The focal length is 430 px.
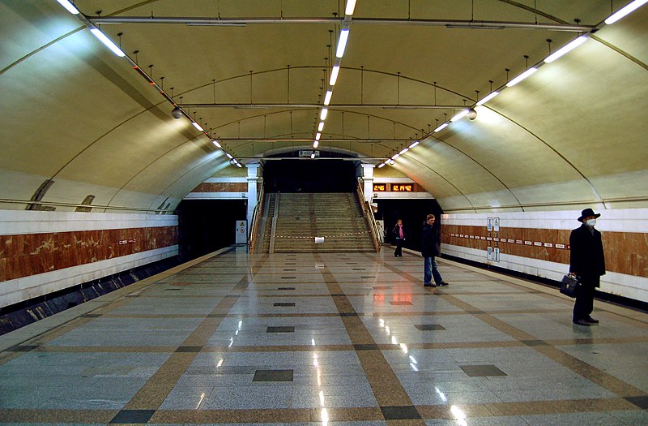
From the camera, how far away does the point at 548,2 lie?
7.12m

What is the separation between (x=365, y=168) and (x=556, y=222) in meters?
14.4

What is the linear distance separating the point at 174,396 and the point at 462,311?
498cm

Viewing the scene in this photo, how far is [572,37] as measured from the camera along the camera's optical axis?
7.90 m

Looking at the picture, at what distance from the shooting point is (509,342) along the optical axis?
5527mm

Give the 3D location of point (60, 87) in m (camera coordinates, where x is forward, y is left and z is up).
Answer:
(8.12, 4.93, 2.35)

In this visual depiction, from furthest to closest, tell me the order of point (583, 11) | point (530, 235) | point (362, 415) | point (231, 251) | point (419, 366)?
1. point (231, 251)
2. point (530, 235)
3. point (583, 11)
4. point (419, 366)
5. point (362, 415)

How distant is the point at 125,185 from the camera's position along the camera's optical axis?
50.3 ft

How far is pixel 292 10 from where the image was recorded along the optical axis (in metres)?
8.45

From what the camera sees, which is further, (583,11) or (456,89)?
(456,89)

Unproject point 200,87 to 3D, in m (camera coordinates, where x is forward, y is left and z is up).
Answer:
(11.61, 3.30, 3.36)

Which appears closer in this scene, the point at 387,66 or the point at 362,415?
the point at 362,415

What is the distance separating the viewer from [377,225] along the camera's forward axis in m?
24.2

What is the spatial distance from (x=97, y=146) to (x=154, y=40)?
13.0 feet

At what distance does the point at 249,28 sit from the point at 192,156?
33.9 feet

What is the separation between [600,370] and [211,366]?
406 cm

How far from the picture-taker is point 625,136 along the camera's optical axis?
8.68 meters

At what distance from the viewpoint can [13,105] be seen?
763cm

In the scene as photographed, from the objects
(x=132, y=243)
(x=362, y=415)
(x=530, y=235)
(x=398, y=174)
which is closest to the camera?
(x=362, y=415)

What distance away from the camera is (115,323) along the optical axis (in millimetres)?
6574

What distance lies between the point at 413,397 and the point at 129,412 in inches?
94.9

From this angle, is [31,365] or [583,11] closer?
[31,365]

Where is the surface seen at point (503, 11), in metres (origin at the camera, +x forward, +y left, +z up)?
(7.89, -3.26, 3.65)
